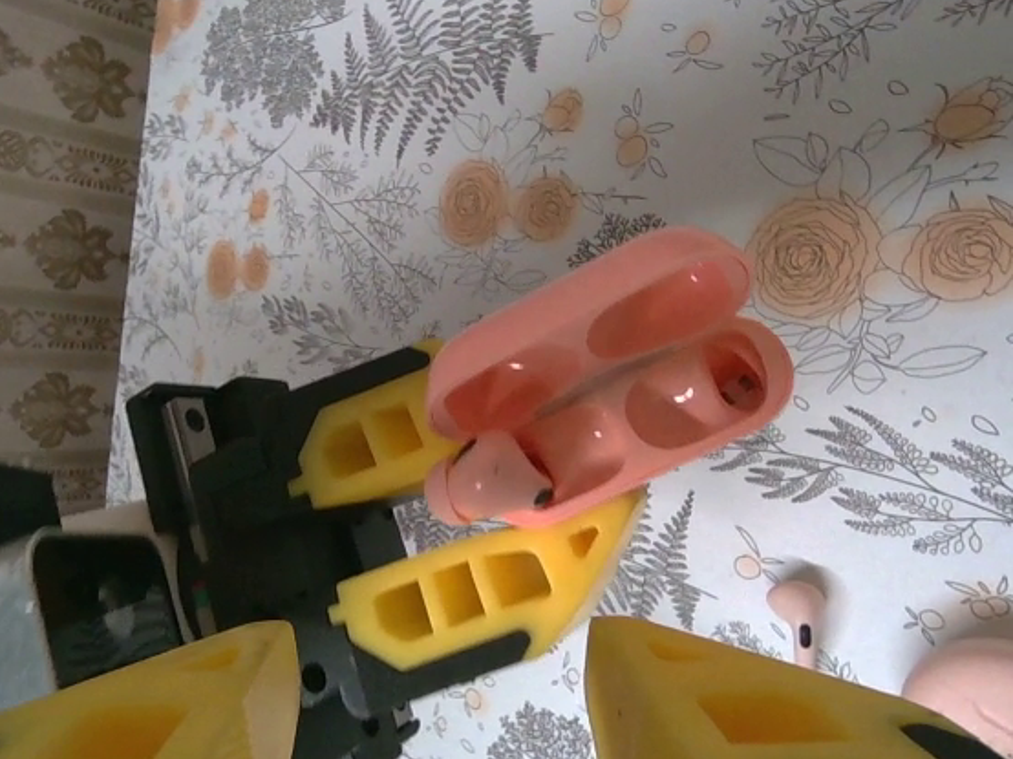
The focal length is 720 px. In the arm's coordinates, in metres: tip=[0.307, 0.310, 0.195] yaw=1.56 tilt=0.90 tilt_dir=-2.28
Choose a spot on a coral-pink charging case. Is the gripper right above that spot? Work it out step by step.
Coral-pink charging case: at (624, 370)
Spot straight below the gripper: (838, 522)
Error right in the picture: about 0.002 m
Error up in the picture: about 0.040 m
Picture right, in the arm's axes = (cos(yaw), sin(yaw)) = (cos(1.56), sin(1.56)) = (0.011, 1.000)
Picture up, in the arm's axes = (-sin(yaw), cos(yaw)) = (-1.000, 0.011)
Move = error right * picture right + error up * picture up = 0.002 * (0.011, 1.000) + 0.040 * (-1.000, 0.011) = (-0.040, 0.002) m
New position = tip + move = (0.307, 0.310) + (-0.040, 0.002) = (0.267, 0.312) m
Distance to move = sqrt((-0.040)^2 + 0.002^2) = 0.040 m
Lined up (within 0.02 m)? 0.040 >= 0.02, so no
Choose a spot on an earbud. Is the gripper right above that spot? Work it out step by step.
Earbud: at (799, 606)
Spot straight below the gripper: (838, 522)
Error right in the picture: about -0.011 m
Error up in the picture: about -0.026 m
Picture right, in the arm's axes = (cos(yaw), sin(yaw)) = (cos(1.56), sin(1.56)) = (0.011, 1.000)
Picture up, in the arm's axes = (-sin(yaw), cos(yaw)) = (-1.000, 0.011)
Move = error right * picture right + error up * picture up = -0.011 * (0.011, 1.000) + (-0.026) * (-1.000, 0.011) = (0.026, -0.011) m
New position = tip + move = (0.307, 0.310) + (0.026, -0.011) = (0.333, 0.299) m
Distance to move = sqrt(0.026^2 + (-0.011)^2) = 0.028 m
Lined up (within 0.02 m)? 0.028 >= 0.02, so no
